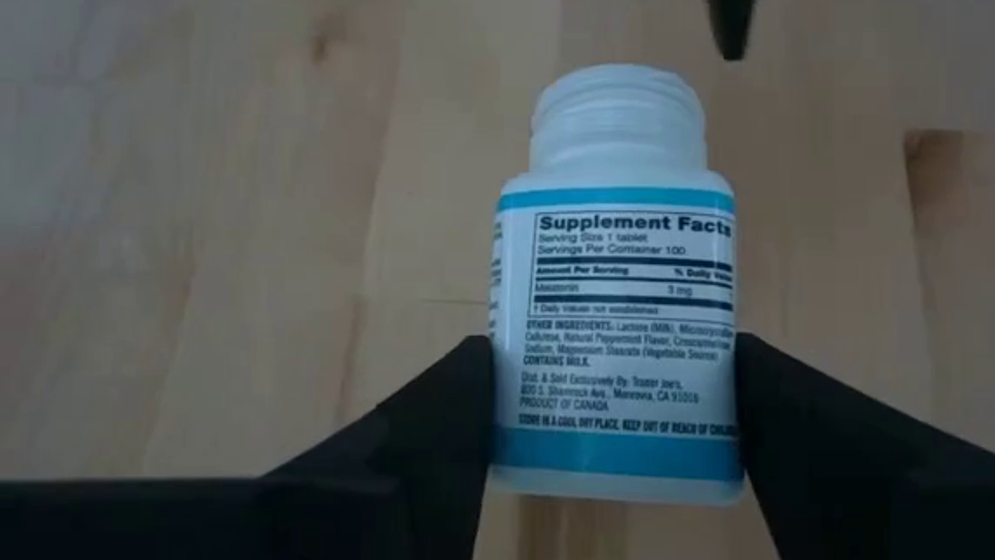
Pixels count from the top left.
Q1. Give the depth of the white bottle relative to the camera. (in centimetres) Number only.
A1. 10.2

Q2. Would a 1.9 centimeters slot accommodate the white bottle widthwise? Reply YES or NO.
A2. NO

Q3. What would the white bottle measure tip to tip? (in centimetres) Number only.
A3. 8.3

